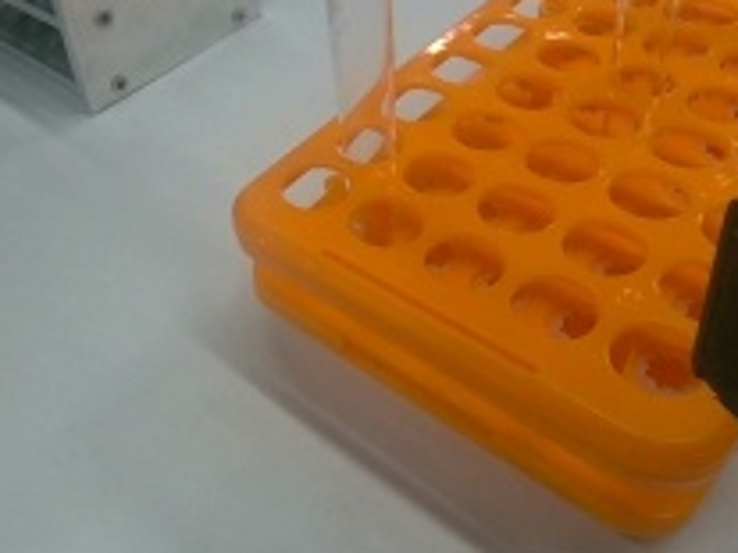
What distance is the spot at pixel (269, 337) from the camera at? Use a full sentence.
Relative to the camera, the spot at pixel (269, 337) sits at a depth of 230 millimetres.
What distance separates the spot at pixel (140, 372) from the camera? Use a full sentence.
The camera is separated from the spot at pixel (140, 372) by 221 millimetres.
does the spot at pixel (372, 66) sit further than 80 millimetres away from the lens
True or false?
True
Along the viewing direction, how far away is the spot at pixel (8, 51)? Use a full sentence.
Along the camera's viewing axis, the spot at pixel (8, 51) is 349 millimetres out.
